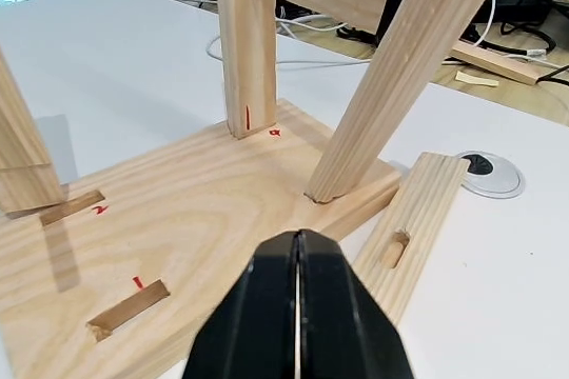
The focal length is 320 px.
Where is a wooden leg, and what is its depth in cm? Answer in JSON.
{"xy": [246, 11], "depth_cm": 19.6}
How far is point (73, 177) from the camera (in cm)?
24.9
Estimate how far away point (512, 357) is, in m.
0.167
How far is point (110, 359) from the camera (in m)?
0.140
